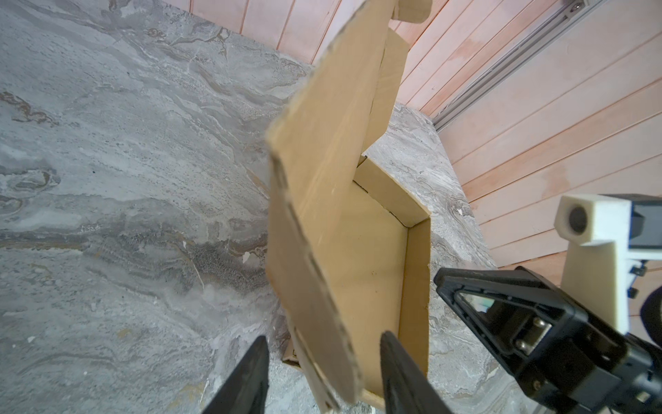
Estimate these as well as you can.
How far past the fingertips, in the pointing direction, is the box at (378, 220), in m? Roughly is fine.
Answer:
About 0.29 m
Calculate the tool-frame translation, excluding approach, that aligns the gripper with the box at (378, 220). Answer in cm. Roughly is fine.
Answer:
10 cm to the right, 10 cm down
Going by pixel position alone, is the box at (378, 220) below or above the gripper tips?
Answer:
Above
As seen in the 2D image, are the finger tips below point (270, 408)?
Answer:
No
